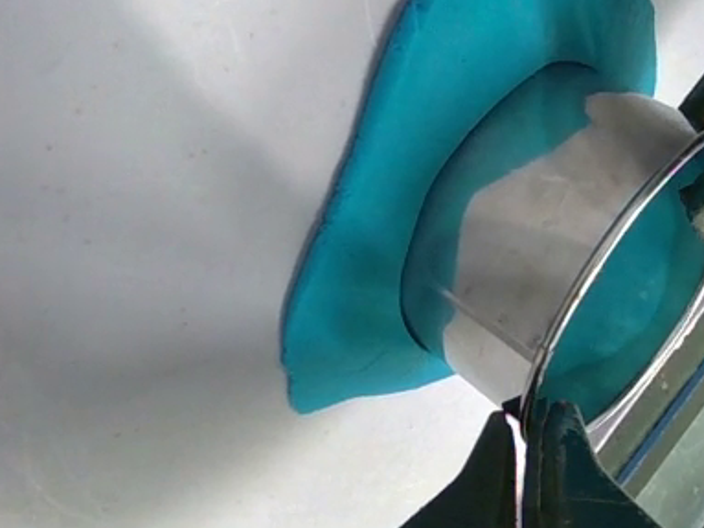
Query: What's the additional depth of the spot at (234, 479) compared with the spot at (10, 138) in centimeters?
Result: 5.6 centimetres.
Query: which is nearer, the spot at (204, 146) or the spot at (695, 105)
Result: The spot at (204, 146).
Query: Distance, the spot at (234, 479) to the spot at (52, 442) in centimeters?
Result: 4.0 centimetres.
